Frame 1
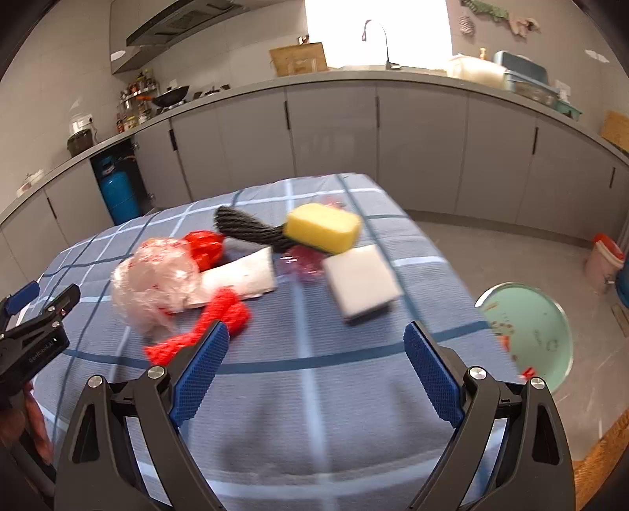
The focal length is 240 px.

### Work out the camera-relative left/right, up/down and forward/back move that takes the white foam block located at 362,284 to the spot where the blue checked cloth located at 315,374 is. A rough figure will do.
41 mm to the left, 69 mm down and 30 mm back

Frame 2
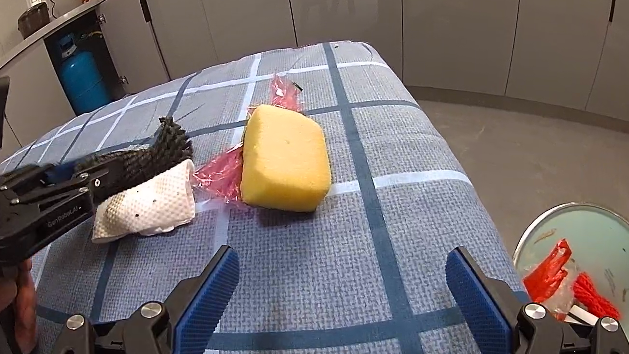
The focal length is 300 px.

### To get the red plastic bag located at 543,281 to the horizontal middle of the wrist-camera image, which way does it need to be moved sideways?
left

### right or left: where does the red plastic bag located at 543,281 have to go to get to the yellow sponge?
left

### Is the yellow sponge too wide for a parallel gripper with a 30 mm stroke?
yes

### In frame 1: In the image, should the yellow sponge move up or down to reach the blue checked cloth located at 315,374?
down

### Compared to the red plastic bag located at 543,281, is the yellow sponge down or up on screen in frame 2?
up

